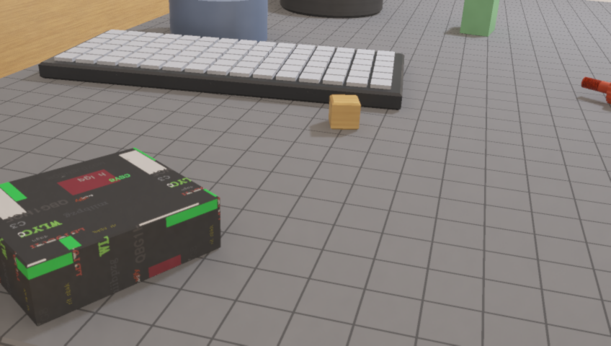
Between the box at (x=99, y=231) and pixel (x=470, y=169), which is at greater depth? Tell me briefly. The more distant is pixel (x=470, y=169).
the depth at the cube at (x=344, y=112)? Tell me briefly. Close to 43.6 cm.
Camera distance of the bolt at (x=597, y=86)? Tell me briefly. Roughly 52.6 cm from the viewpoint.
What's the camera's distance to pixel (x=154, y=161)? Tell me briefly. Maybe 31.4 cm.
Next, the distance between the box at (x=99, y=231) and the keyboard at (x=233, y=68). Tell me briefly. roughly 29.5 cm
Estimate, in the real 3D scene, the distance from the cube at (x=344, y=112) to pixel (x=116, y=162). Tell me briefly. I get 17.9 cm.
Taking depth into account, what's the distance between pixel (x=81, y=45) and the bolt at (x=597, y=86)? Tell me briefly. ~45.3 cm
